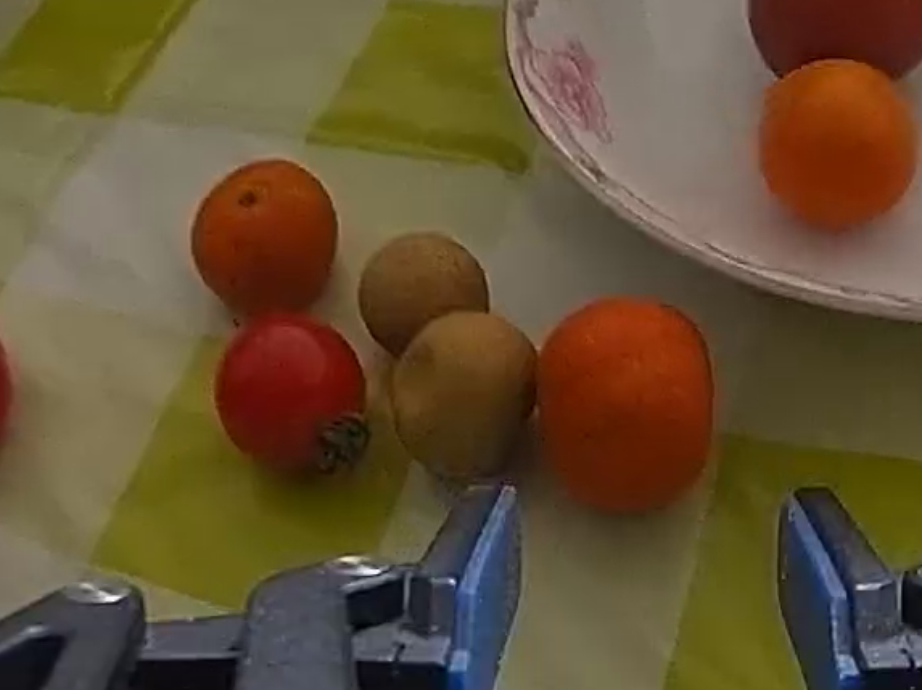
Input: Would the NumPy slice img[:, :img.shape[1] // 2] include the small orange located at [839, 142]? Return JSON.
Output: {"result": "no"}
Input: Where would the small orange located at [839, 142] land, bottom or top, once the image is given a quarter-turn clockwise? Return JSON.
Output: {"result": "bottom"}
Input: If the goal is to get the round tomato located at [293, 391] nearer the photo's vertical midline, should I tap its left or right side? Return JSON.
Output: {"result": "left"}
